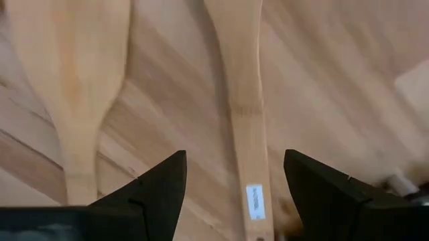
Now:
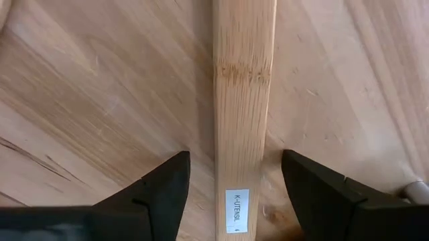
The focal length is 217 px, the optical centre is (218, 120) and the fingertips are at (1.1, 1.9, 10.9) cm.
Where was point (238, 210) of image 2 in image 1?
[256, 201]
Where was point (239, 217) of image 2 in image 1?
[258, 207]
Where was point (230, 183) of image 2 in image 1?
[248, 180]
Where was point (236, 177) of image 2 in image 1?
[252, 176]
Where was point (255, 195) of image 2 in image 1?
[267, 190]
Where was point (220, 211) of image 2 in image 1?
[244, 202]
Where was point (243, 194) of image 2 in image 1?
[258, 189]
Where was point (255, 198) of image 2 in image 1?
[267, 192]
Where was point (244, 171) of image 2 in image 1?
[257, 171]
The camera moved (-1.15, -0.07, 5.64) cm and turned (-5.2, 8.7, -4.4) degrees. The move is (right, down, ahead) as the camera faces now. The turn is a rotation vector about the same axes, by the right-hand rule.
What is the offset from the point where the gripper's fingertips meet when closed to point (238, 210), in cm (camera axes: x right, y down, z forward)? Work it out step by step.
Match in image 1: (256, 201)
Lens distortion: small
Corrected for the turn = (256, 201) rotated by (5.2, -8.7, 4.4) degrees = (217, 180)
Parallax in y = 180 - 210 = -30 px
Pixels from centre = 180 - 120 = 60 px
Depth = (focal length * move down - pixels from centre * move ahead) / parallax = (217 * (-0.07) - 60 * 5.64) / (-30) = (-15.19 - 338.4) / (-30) = -353.59 / (-30) = 11.8 cm
Right of the camera = (x - centre x) * depth / focal length = (238 - 218) * 11.8 / 217 = 1.1 cm
Down from the camera = (y - centre y) * depth / focal length = (210 - 120) * 11.8 / 217 = 4.9 cm
From the fingertips = (right, down, depth) - fingertips = (1.1, 4.9, 11.8) - (1.1, 1.9, 10.9) = (0.0, 3.0, 0.9) cm
Between the fingers? no
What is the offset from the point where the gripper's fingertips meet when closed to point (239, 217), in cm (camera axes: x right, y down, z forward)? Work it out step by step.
Match in image 1: (258, 207)
Lens distortion: small
Corrected for the turn = (258, 207) rotated by (5.2, -8.7, 4.4) degrees = (218, 185)
Parallax in y = 185 - 217 = -32 px
Pixels from centre = 185 - 120 = 65 px
Depth = (focal length * move down - pixels from centre * move ahead) / parallax = (217 * (-0.07) - 65 * 5.64) / (-32) = (-15.19 - 366.6) / (-32) = -381.79 / (-32) = 11.9 cm
Right of the camera = (x - centre x) * depth / focal length = (239 - 218) * 11.9 / 217 = 1.2 cm
Down from the camera = (y - centre y) * depth / focal length = (217 - 120) * 11.9 / 217 = 5.3 cm
From the fingertips = (right, down, depth) - fingertips = (1.2, 5.3, 11.9) - (1.1, 1.9, 10.9) = (0.1, 3.4, 1.0) cm
Between the fingers? no
